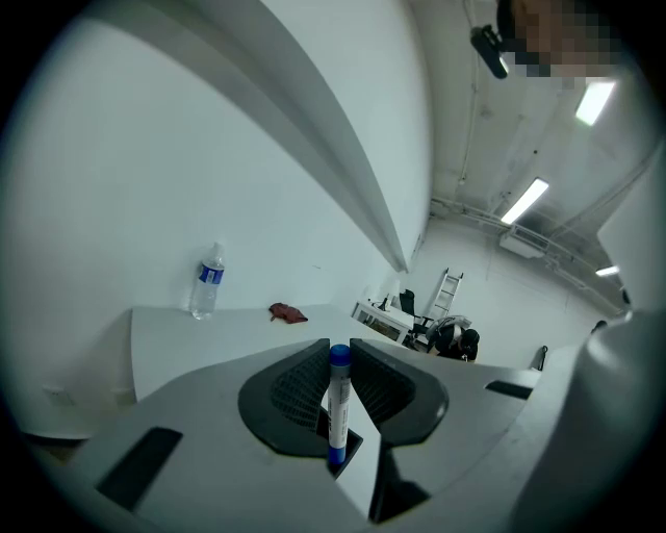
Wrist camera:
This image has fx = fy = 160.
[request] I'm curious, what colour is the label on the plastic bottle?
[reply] The label on the bottle is mostly blue.
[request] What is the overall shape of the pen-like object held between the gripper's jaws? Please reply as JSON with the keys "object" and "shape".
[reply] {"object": "pen-like object", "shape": "cylindrical"}
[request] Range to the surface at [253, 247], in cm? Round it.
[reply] 47 cm.
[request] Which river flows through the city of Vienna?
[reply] The Danube
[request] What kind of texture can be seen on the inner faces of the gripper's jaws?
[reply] They have a fine, grid-like textured surface.
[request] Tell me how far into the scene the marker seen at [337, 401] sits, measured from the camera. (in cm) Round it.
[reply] 10 cm.
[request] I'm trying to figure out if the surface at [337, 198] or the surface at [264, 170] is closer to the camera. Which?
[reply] The surface at [264, 170].
